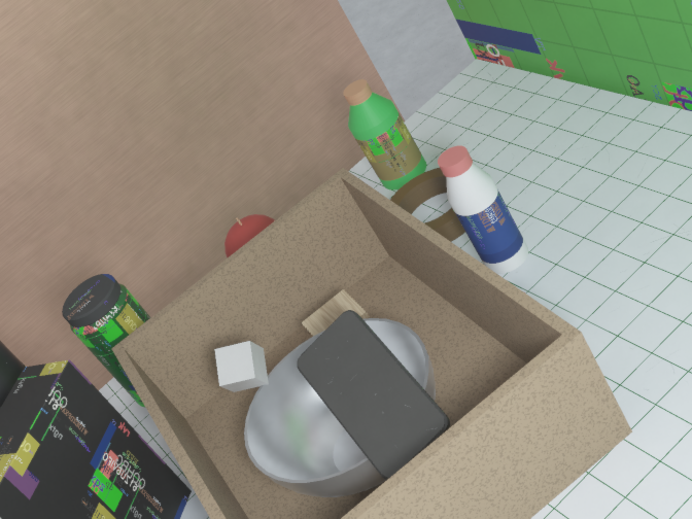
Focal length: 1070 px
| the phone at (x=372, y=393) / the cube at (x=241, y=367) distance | 15.1 cm. |
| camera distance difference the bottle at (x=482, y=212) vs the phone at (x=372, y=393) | 14.5 cm. |
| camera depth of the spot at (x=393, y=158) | 123.3 cm. |
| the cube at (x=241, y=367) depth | 96.9 cm. |
